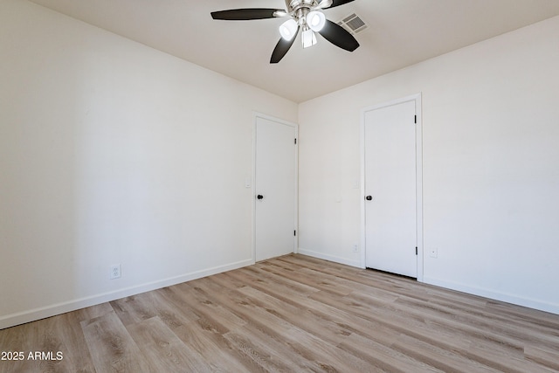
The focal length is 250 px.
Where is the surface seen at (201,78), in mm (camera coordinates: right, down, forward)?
(-972, -1347, 3119)

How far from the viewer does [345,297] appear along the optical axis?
2.51 metres

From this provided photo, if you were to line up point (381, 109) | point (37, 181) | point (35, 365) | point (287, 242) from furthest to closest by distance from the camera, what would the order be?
point (287, 242) > point (381, 109) > point (37, 181) > point (35, 365)

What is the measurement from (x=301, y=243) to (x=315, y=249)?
0.30 m

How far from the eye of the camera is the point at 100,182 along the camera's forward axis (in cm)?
237

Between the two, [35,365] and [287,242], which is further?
[287,242]

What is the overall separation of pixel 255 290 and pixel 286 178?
195 centimetres

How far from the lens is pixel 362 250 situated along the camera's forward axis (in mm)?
3455

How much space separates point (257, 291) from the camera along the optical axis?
104 inches

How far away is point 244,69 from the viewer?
125 inches

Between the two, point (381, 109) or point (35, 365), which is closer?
point (35, 365)

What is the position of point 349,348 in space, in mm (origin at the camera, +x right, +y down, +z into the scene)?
(472, 1090, 1683)

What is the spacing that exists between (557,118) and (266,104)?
10.5ft

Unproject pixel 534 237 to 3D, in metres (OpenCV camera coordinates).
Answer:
(2.32, 0.46, 2.28)

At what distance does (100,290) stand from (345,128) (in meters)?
3.50

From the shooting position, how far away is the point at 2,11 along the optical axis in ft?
6.44

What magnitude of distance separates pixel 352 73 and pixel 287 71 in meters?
0.84

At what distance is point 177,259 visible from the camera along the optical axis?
2.88m

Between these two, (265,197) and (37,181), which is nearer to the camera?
(37,181)

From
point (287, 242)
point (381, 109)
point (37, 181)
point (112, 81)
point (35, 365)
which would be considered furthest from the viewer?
point (287, 242)

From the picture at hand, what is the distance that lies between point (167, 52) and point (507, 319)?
4.15 meters

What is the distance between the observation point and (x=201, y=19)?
2266 millimetres

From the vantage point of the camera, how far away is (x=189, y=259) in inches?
117
